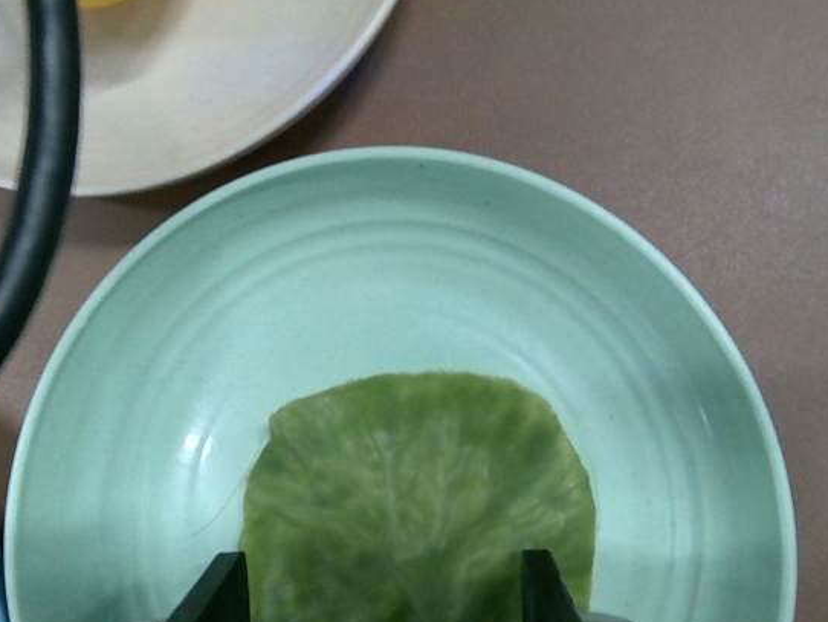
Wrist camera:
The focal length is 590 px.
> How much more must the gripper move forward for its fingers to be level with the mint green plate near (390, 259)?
approximately 14 millimeters
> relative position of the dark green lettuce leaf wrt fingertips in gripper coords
8 millimeters to the right, 21 millimeters up, 5 millimeters back
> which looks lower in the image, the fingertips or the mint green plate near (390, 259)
the fingertips
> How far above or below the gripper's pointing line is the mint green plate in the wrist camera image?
85 millimeters up
